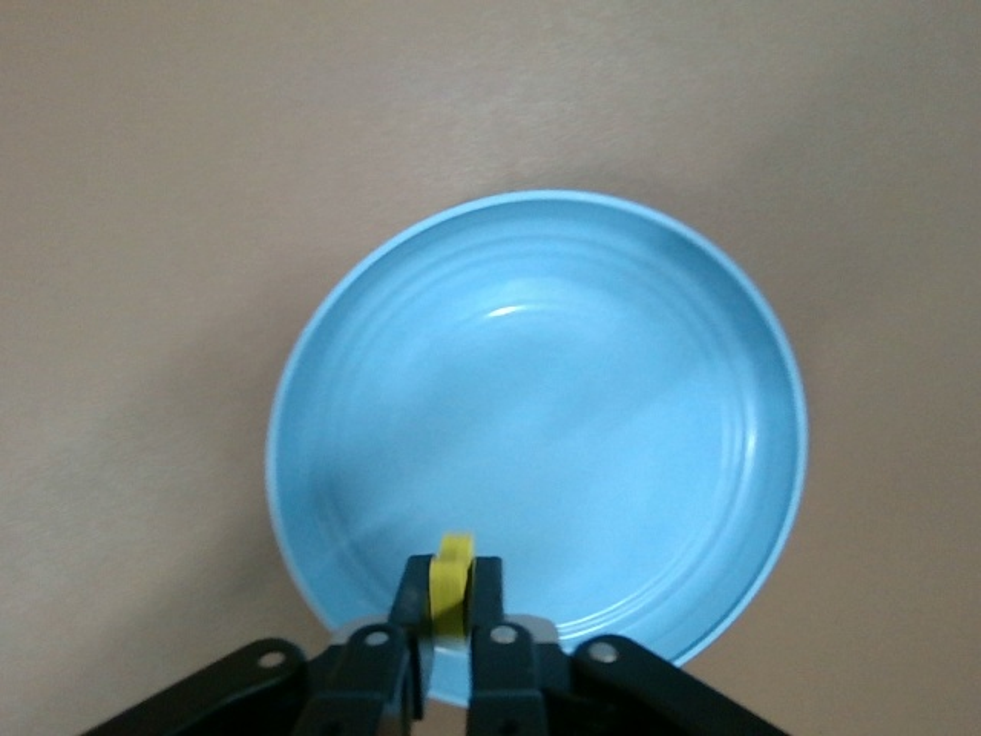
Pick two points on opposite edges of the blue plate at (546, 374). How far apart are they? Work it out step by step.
Real size ≈ 19.3 cm
Opposite edges: (279, 391), (805, 445)
Size in pixels = √((805 - 279)² + (445 - 391)²) = 529 px
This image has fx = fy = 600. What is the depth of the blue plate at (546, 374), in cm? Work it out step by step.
Distance from the camera = focal length · real size / size in pixels = 600 · 19.3 / 529 = 21.9 cm
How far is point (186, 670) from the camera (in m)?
0.242
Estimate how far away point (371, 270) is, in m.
0.200
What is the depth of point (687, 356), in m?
0.231
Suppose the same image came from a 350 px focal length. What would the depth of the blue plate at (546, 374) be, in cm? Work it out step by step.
Distance from the camera = focal length · real size / size in pixels = 350 · 19.3 / 529 = 12.8 cm
